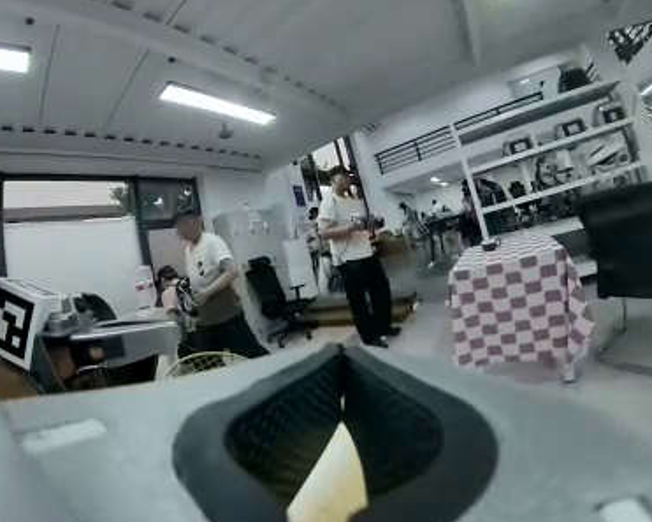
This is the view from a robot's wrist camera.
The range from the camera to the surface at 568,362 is 3.6 feet.
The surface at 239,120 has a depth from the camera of 10.2 feet.
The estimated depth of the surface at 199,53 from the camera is 5.3 feet.
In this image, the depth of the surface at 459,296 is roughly 4.6 feet.
